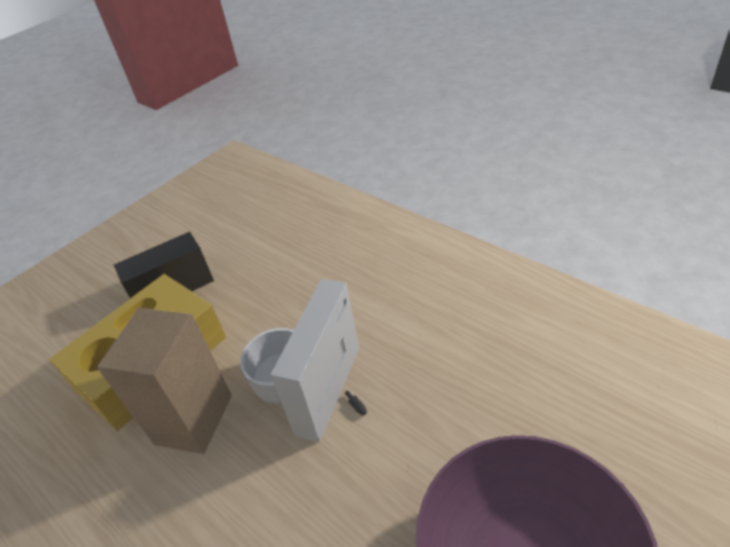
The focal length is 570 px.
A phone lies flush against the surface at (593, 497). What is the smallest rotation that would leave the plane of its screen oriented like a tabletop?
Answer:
54°
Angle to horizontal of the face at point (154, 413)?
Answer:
90°
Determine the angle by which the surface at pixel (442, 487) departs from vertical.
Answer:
22°
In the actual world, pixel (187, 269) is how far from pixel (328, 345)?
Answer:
26 cm
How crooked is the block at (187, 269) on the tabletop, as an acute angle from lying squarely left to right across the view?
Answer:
31°
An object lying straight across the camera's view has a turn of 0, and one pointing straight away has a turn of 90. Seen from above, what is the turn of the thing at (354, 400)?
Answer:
54°
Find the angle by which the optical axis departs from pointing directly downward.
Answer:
46°
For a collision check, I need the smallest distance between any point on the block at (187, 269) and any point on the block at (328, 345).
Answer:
20 cm
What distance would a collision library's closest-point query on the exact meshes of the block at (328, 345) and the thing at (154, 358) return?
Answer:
8 cm
